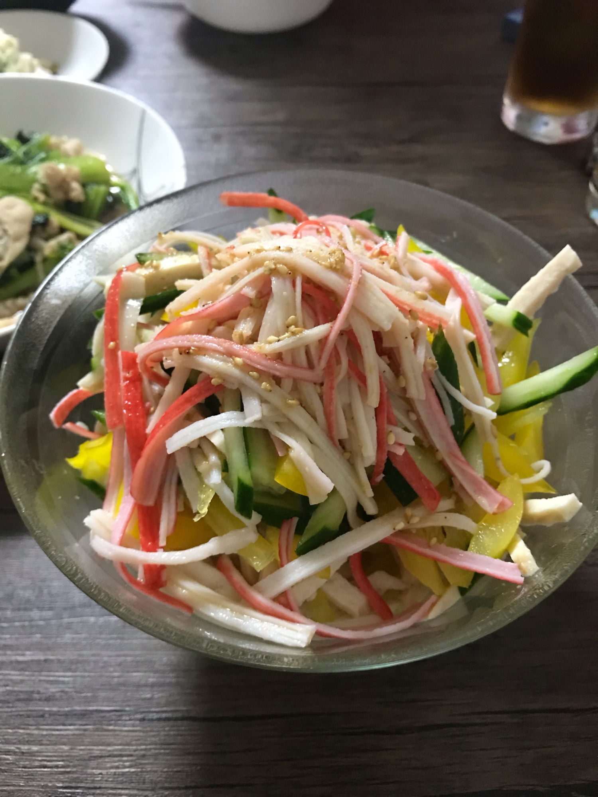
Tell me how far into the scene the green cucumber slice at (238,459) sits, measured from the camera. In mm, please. About 261 mm.
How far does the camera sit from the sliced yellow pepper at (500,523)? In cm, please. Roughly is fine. About 27 cm.
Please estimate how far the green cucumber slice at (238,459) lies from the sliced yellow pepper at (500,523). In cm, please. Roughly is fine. About 10 cm.
